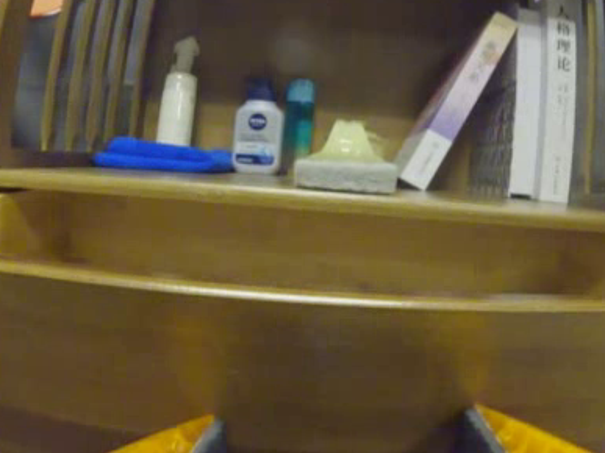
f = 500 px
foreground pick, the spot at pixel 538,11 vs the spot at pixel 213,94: The spot at pixel 538,11
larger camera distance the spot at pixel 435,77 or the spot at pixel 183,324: The spot at pixel 435,77
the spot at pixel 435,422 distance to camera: 0.14 metres
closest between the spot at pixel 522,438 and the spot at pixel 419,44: The spot at pixel 522,438
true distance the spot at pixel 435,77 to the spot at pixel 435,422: 0.60 metres
